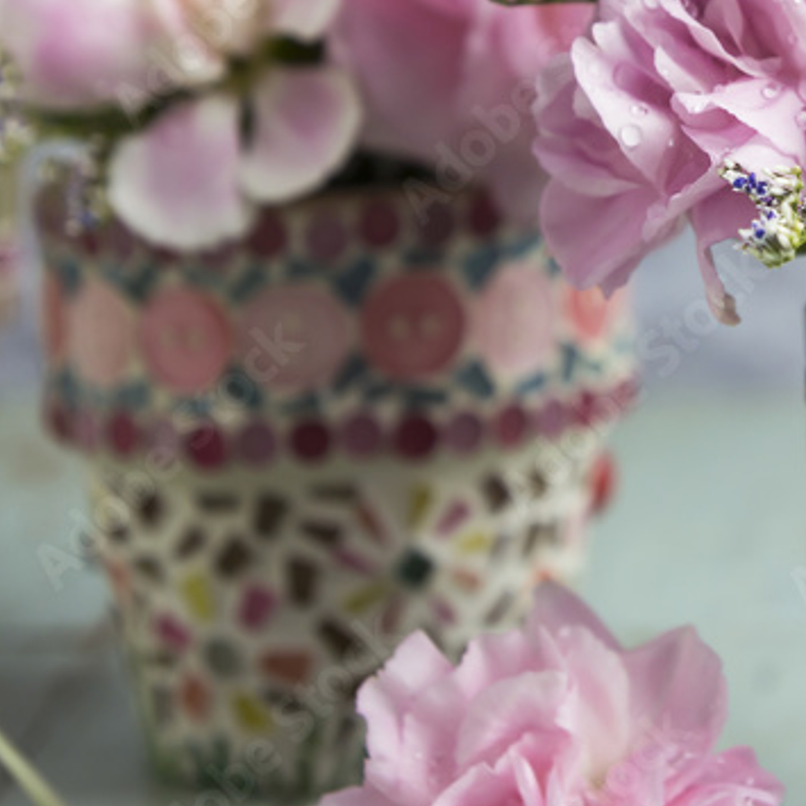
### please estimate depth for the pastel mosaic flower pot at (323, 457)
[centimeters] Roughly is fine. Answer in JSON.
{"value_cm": 40}

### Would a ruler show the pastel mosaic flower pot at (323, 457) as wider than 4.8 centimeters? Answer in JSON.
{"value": true}

